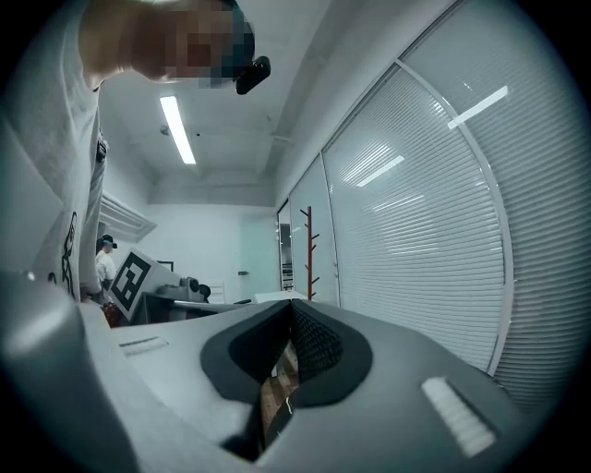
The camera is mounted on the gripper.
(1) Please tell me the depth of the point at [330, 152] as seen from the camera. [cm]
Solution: about 134.9 cm
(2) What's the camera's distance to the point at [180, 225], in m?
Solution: about 2.794 m
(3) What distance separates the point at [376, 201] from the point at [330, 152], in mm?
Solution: about 834 mm
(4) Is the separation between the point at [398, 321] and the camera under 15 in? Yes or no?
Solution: no
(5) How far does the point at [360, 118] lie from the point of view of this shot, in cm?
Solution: about 91.3 cm
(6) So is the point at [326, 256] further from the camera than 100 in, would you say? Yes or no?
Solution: no
